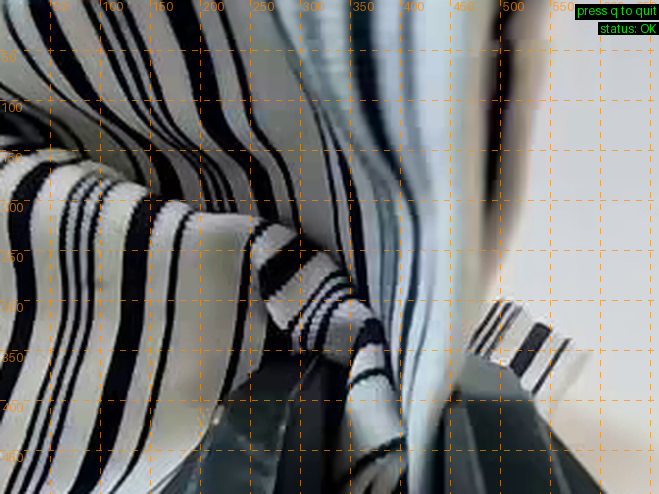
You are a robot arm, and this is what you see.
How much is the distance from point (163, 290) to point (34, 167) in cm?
2.9
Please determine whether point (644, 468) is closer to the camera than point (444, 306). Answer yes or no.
No.
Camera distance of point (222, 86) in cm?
9.6
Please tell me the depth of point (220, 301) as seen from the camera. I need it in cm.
10.4
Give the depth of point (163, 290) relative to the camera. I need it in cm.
10.7
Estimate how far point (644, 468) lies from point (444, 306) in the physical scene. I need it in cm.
8.6
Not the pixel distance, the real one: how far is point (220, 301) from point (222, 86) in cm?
3.1
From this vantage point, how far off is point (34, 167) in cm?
11.4
